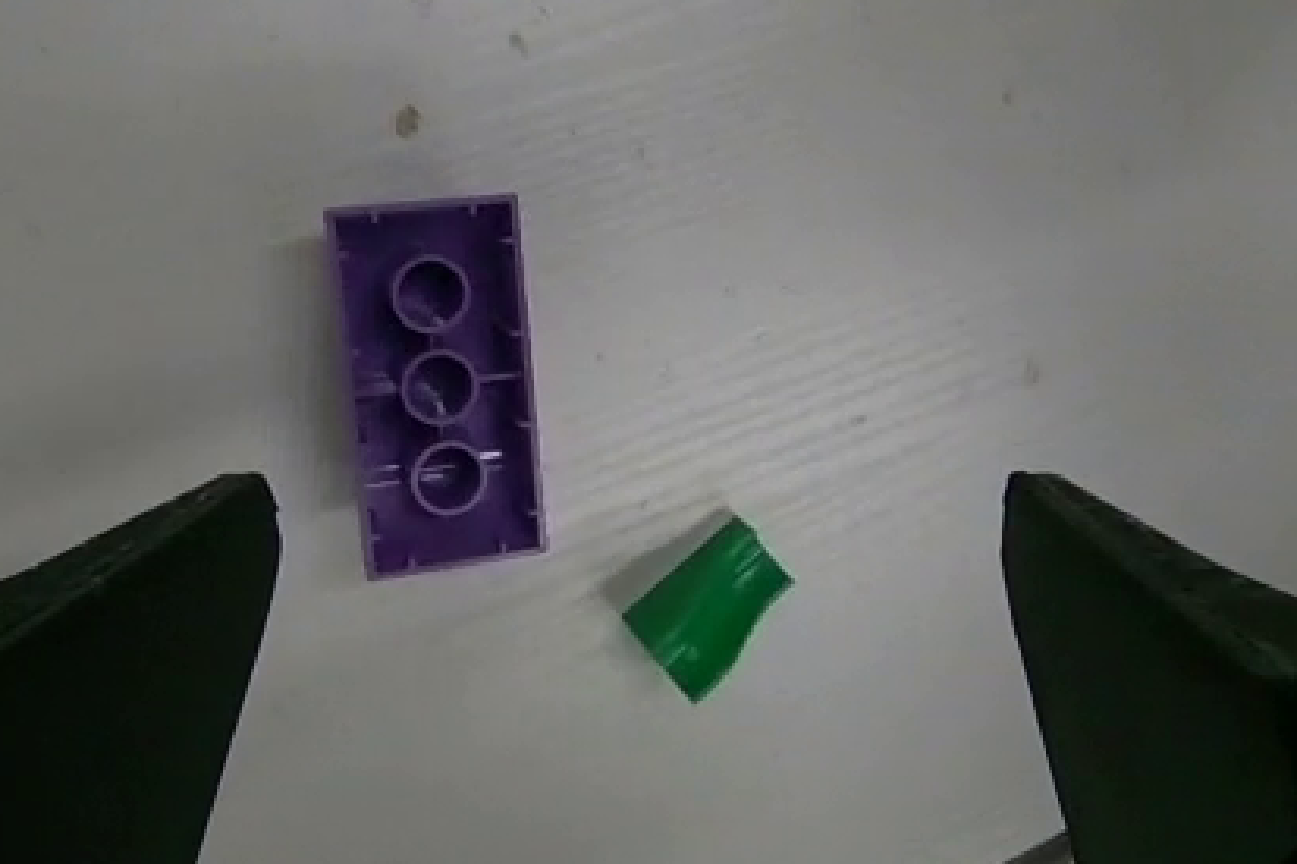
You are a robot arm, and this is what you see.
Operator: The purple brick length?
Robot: 0.061 m
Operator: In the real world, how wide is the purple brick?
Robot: 0.030 m
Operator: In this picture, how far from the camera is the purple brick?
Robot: 0.204 m
